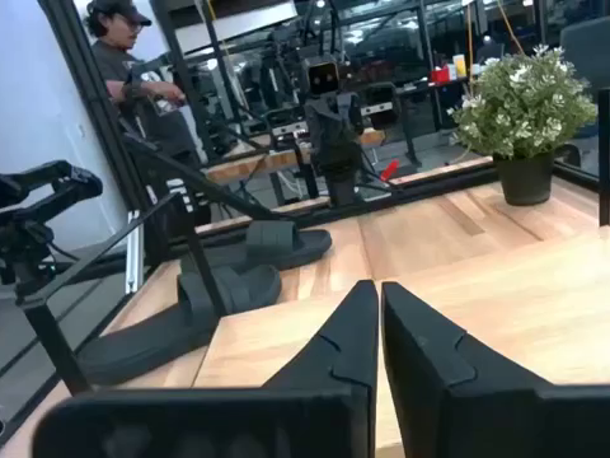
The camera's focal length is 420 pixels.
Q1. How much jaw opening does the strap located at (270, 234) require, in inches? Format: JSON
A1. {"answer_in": 2.9}

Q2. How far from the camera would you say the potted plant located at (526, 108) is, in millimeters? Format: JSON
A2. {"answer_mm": 551}

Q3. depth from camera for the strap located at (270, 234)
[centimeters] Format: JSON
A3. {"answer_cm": 63.2}

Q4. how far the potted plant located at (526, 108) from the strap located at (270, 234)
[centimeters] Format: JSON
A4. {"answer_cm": 40.3}

